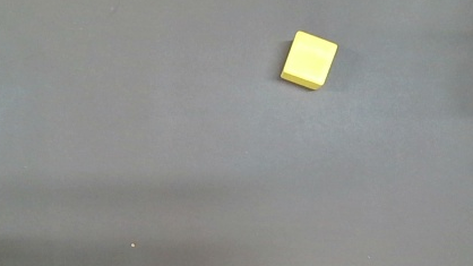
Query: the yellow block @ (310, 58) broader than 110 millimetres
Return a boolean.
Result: False
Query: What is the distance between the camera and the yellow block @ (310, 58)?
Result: ~507 millimetres.
